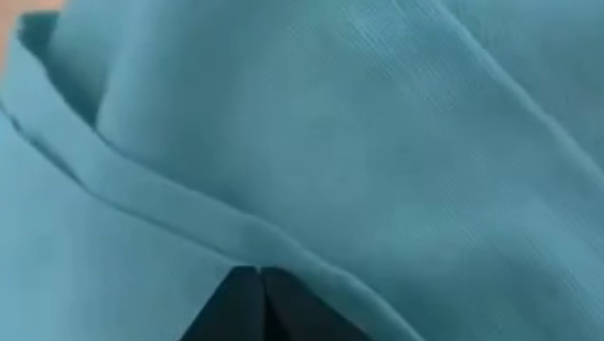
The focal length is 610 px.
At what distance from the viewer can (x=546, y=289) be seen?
0.102 meters

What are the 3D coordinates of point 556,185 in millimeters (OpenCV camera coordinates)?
(40, 3, 104)

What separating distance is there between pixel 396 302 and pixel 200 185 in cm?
4.4

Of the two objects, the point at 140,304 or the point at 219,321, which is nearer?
the point at 219,321

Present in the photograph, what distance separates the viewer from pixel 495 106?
0.349 ft

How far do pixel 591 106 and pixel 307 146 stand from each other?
0.047 m

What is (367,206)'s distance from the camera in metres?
0.113

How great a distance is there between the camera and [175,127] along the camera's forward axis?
0.123 meters

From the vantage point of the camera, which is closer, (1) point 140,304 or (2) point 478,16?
(2) point 478,16

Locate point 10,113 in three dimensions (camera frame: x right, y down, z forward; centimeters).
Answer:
(-7.0, -1.4, 13.8)

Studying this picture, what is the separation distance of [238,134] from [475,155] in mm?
44

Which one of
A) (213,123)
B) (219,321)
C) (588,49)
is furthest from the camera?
(213,123)

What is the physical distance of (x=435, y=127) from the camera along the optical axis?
0.110 m

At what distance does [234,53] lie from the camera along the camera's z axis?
0.119m

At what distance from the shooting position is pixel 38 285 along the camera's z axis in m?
0.136

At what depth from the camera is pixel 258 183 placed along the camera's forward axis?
12.1 centimetres

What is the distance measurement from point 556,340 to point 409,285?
0.024 meters

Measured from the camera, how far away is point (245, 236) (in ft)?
0.394

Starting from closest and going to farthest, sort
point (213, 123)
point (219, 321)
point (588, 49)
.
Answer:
point (219, 321)
point (588, 49)
point (213, 123)

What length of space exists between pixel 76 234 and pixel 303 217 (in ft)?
0.174

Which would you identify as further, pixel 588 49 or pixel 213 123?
pixel 213 123

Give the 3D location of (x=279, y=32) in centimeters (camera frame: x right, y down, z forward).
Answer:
(-0.5, -2.6, 11.8)

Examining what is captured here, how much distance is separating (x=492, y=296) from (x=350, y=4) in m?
0.056
